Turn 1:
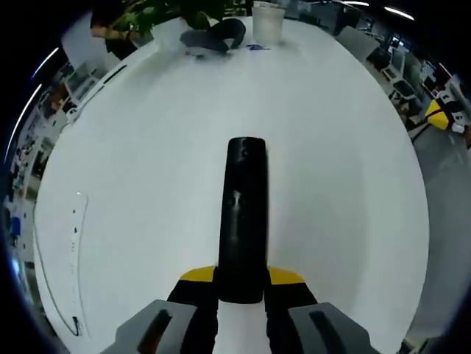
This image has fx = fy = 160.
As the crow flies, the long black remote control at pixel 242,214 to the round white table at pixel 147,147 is 6.5 in.
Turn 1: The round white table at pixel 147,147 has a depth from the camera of 7.1 in.
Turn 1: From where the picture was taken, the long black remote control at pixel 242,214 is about 4.7 in away.
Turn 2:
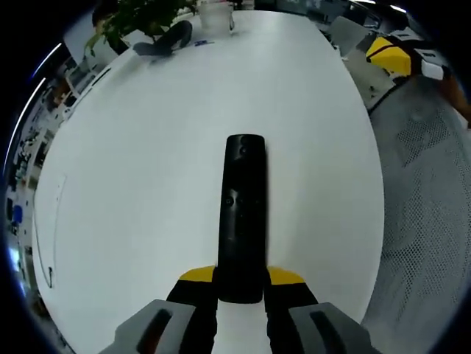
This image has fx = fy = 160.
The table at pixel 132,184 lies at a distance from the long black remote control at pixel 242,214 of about 5.6 in.
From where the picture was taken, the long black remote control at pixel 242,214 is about 4.7 in away.
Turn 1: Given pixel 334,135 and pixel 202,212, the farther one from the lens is pixel 334,135.
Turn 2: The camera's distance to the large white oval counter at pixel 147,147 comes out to 6.6 in.
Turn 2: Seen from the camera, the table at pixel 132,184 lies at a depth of 6.1 in.
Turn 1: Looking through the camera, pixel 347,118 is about 7.5 in away.
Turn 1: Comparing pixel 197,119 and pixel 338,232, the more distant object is pixel 197,119.
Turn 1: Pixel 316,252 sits 5.2 in from the camera.
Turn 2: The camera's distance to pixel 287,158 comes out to 6.1 in.
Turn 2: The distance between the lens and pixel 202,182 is 6.0 in.
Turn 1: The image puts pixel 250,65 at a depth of 9.5 in.
